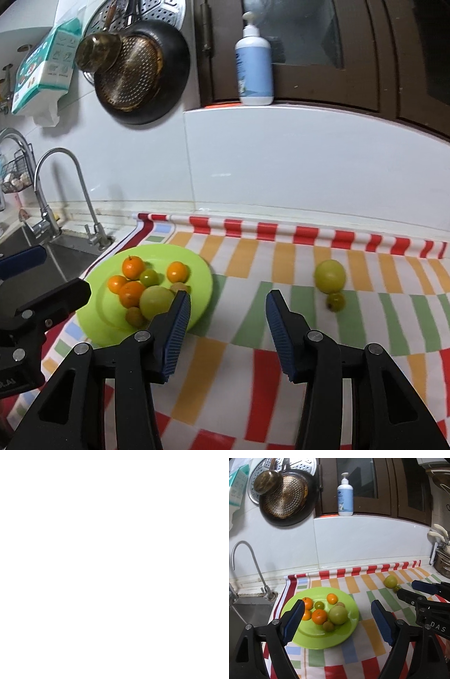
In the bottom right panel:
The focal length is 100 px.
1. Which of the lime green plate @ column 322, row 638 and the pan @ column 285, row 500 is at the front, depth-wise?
the lime green plate
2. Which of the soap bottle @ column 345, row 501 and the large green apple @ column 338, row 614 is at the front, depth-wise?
the large green apple
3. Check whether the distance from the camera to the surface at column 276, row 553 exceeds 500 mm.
no
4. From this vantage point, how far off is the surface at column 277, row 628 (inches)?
2.5 in
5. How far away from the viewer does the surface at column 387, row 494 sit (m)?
0.381 m
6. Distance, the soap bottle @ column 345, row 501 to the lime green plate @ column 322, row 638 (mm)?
436 mm
